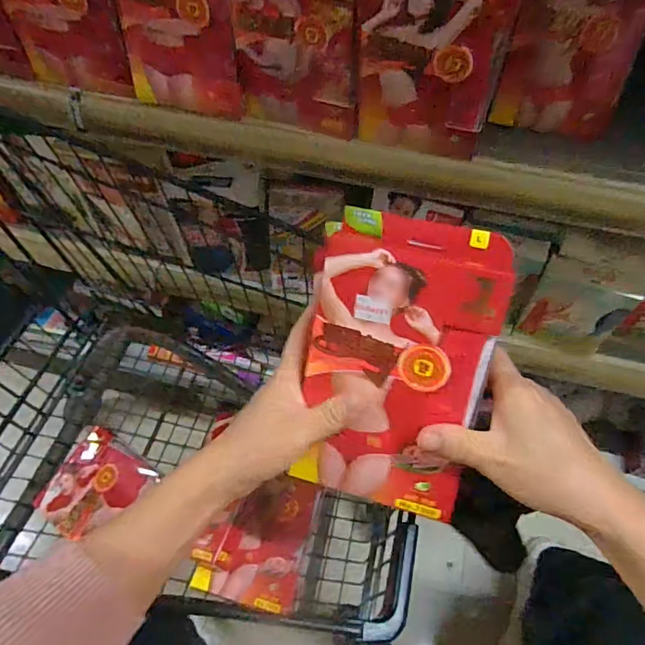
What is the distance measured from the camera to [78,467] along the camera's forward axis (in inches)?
25.86

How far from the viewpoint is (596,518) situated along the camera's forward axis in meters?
0.265

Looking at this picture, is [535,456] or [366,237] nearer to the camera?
[535,456]

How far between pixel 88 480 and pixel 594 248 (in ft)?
2.274

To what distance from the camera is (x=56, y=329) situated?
28.98 inches

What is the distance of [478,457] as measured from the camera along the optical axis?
0.946 ft

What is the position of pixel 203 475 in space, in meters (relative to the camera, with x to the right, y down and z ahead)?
(-0.072, 0.094, 0.312)

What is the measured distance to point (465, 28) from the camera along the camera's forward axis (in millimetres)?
352

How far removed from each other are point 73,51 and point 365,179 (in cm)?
34.4

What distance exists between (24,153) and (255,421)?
0.523 metres

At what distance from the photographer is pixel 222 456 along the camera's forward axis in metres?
0.319

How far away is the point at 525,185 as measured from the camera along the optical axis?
0.565 metres

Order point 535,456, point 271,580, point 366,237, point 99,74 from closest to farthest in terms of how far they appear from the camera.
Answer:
point 535,456 < point 366,237 < point 99,74 < point 271,580

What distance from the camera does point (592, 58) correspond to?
0.420 metres

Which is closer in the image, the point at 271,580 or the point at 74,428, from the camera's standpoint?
the point at 271,580

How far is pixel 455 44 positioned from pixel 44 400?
707mm

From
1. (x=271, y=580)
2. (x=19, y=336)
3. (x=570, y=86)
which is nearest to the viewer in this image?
(x=570, y=86)

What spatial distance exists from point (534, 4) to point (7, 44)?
0.541 metres

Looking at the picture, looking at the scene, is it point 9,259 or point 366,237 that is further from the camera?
point 9,259

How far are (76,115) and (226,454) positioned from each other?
1.476ft

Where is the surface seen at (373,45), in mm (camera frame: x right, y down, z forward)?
(43, -233, 387)

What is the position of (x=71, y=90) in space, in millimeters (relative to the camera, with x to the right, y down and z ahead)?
(-268, -251, 525)

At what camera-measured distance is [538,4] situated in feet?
1.345
